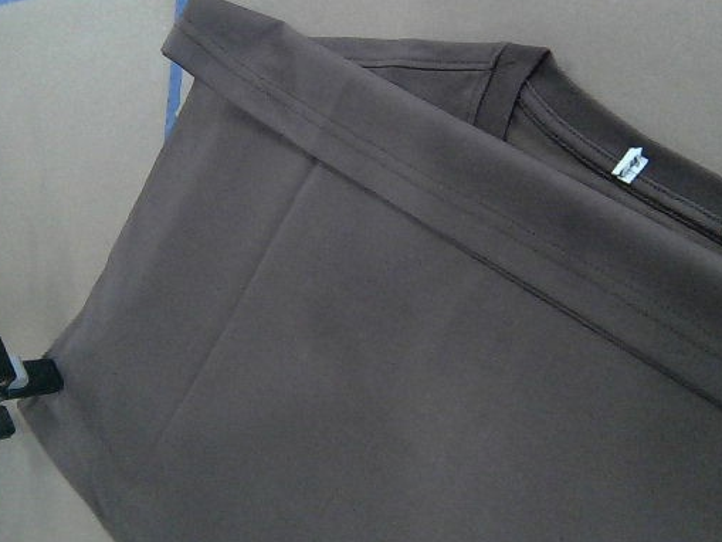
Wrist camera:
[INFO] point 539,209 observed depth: 29.2 cm.
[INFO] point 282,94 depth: 35.8 cm.
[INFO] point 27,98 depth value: 45.2 cm.
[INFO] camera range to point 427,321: 31.0 cm.
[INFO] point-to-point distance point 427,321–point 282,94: 14.9 cm.
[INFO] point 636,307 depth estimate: 27.2 cm.
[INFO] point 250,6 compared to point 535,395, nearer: Point 535,395.
